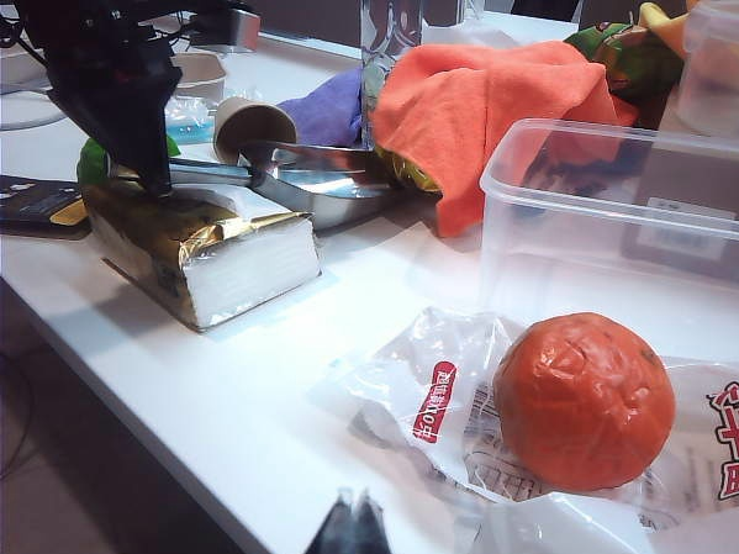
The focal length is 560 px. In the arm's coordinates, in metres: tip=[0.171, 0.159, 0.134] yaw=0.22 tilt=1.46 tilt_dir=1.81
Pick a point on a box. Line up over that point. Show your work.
Box: pixel (654, 231)
Going straight down, the gripper lands: below the image
Error right in the image ~ 0.138 m
Error up in the image ~ 0.198 m
Image right, in the arm's axes = (cos(yaw), sin(yaw)) = (cos(0.22), sin(0.22)) = (0.976, 0.218)
Image up, in the arm's axes = (-sin(yaw), cos(yaw)) = (-0.218, 0.976)
Move = error right * image right + error up * image up = 0.138 * (0.976, 0.218) + 0.198 * (-0.218, 0.976) = (0.092, 0.223) m
Goal = tip + move = (0.171, 0.159) + (0.092, 0.223) = (0.263, 0.382) m
Distance to move = sqrt(0.092**2 + 0.223**2) = 0.241 m
Lined up before moving (within 0.02 m)? 0.241 >= 0.02, so no
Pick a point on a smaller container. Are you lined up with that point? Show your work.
Smaller container: pixel (735, 77)
Going straight down, the gripper lands: below the image
Error right in the image ~ 0.247 m
Error up in the image ~ 0.357 m
Image right, in the arm's axes = (cos(yaw), sin(yaw)) = (cos(0.22), sin(0.22)) = (0.976, 0.218)
Image up, in the arm's axes = (-sin(yaw), cos(yaw)) = (-0.218, 0.976)
Move = error right * image right + error up * image up = 0.247 * (0.976, 0.218) + 0.357 * (-0.218, 0.976) = (0.163, 0.402) m
Goal = tip + move = (0.171, 0.159) + (0.163, 0.402) = (0.334, 0.561) m
Distance to move = sqrt(0.163**2 + 0.402**2) = 0.434 m
Lined up (within 0.02 m)? 0.434 >= 0.02, so no
